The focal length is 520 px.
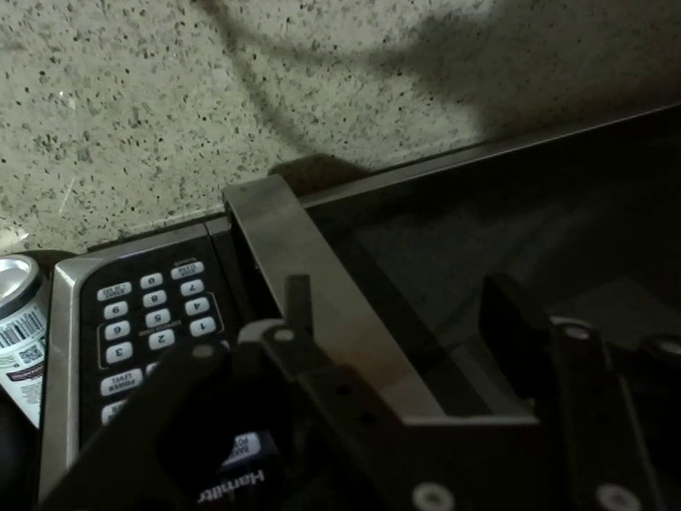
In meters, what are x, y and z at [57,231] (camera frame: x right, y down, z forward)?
(-0.173, -0.015, 0.307)

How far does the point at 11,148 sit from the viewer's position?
0.272 metres

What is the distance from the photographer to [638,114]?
0.378 m

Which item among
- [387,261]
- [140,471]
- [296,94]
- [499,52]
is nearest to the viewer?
[140,471]

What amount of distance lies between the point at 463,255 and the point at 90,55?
21.9cm

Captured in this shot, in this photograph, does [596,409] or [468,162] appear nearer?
[596,409]

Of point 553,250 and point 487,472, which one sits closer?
point 487,472

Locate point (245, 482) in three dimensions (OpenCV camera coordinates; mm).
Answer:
(-33, 77, 175)

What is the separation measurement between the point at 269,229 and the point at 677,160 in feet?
0.874

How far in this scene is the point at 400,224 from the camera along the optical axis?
0.290m

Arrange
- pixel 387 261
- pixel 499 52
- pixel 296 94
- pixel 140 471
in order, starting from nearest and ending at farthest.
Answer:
pixel 140 471
pixel 387 261
pixel 296 94
pixel 499 52

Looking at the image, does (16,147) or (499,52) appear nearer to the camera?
(16,147)

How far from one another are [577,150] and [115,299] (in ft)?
0.967

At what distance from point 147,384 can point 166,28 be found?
231 millimetres

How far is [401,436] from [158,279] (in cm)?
20.6

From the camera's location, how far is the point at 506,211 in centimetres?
29.8

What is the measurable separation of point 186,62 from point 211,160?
6.1cm

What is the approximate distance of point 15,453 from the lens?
318mm

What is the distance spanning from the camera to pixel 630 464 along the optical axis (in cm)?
7.8

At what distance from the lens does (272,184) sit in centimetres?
25.9

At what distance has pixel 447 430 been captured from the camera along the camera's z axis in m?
0.097

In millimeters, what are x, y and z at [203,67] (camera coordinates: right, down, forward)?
(-77, -106, 290)

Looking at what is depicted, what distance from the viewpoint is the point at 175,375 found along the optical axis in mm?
105
